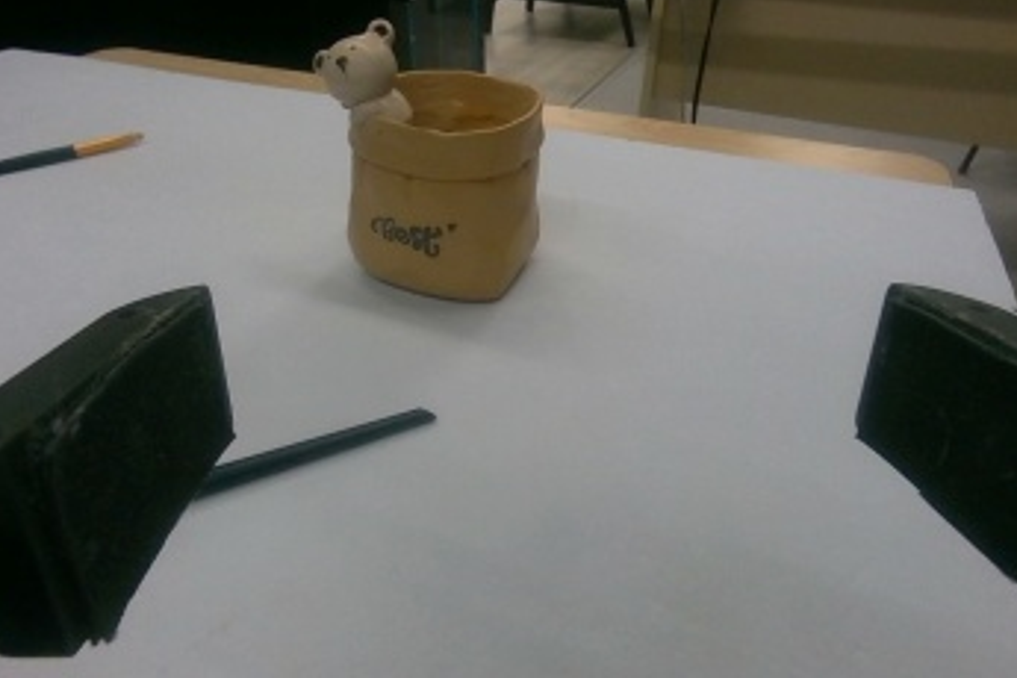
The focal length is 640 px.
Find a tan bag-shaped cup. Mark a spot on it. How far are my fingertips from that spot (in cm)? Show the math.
Where the fingertips would meet: pixel (548, 361), depth ≈ 11.2 cm
Tan bag-shaped cup: pixel (446, 187), depth ≈ 24.3 cm
Ahead = object depth - fingertip depth = 24.3 - 11.2 = 13.1 cm
Right of the fingertips ≈ -2.8 cm
Down from the fingertips ≈ -5.8 cm
Total distance = √(ahead² + right² + down²) = √(13.1² + (-2.8)² + (-5.8)²) = 14.6 cm
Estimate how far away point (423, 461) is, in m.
0.207
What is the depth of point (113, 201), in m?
0.356
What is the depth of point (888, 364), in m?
0.086
